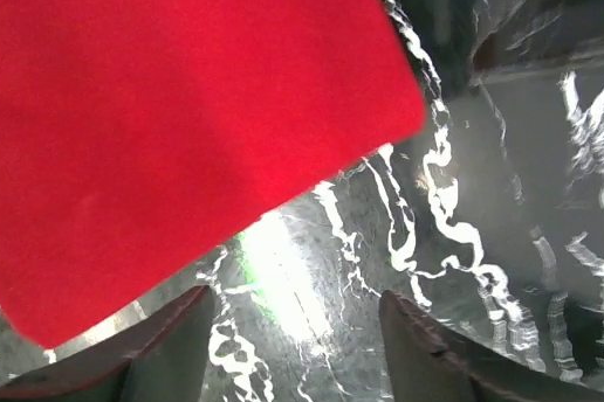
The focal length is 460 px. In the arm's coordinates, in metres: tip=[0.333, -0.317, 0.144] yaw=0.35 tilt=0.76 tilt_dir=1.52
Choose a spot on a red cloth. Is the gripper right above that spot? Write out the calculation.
Red cloth: at (125, 106)
Going straight down, the gripper lands at: (222, 241)
Gap right in the picture ≈ -0.050 m
Gap up in the picture ≈ 0.070 m
Picture right, in the arm's axes = (cos(yaw), sin(yaw)) = (cos(0.35), sin(0.35)) = (0.939, 0.343)
Picture up, in the arm's axes = (-sin(yaw), cos(yaw)) = (-0.343, 0.939)
Move = gap right * picture right + gap up * picture up = -0.050 * (0.939, 0.343) + 0.070 * (-0.343, 0.939) = (-0.071, 0.049) m
New position = tip + move = (0.333, -0.317) + (-0.071, 0.049) = (0.262, -0.268) m
Length of the move = sqrt((-0.071)^2 + 0.049^2) = 0.086 m
Lined up (within 0.02 m)? 0.086 >= 0.02, so no
